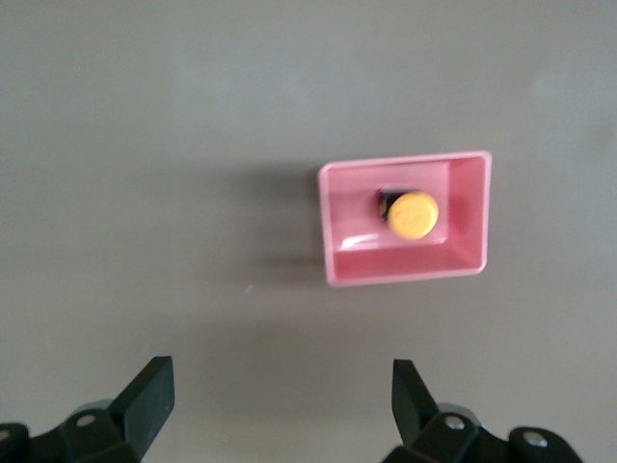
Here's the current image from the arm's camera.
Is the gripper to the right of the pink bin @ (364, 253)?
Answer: no
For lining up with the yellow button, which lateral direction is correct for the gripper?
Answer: right
